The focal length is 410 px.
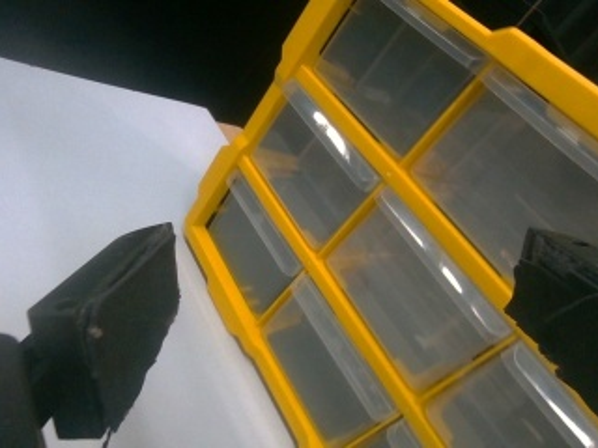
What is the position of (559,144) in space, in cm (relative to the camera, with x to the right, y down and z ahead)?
(13.3, -4.1, 20.4)

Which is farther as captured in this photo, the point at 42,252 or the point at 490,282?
the point at 42,252

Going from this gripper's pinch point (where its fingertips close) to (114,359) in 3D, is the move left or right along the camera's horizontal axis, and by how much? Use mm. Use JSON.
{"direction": "left", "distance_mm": 39}

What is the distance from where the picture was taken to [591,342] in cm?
7.2

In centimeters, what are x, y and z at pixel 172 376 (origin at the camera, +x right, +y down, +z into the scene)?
(-9.7, 11.7, 31.2)

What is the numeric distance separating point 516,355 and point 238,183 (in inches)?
9.97

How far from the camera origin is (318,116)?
30.3cm

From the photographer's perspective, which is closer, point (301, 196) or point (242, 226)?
point (301, 196)

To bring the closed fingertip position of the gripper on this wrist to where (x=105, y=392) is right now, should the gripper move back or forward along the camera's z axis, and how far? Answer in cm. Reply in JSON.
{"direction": "back", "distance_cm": 5.1}

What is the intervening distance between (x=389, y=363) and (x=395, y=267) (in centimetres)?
6.5

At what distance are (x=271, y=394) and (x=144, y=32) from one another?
52.1cm

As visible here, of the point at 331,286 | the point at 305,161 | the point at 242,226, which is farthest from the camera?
the point at 242,226

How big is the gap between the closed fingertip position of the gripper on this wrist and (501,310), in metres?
0.158

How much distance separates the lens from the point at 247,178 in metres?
0.360

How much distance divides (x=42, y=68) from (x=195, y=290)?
0.356 m

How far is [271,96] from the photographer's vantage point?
1.107 ft

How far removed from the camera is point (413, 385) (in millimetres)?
266

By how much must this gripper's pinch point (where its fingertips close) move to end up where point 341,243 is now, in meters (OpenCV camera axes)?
(0.021, 0.008, 0.194)

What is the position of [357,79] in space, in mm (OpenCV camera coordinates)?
(43, -105, 293)

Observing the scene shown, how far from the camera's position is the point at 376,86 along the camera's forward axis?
28.2 cm

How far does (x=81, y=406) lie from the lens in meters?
0.060

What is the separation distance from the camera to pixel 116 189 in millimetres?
418

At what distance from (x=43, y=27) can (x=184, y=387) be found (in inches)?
18.70

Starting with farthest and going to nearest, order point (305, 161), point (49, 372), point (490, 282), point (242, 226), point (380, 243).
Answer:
point (242, 226), point (305, 161), point (380, 243), point (490, 282), point (49, 372)

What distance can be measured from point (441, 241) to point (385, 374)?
0.323 ft

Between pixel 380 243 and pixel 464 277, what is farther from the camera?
pixel 380 243

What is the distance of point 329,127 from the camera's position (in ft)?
0.975
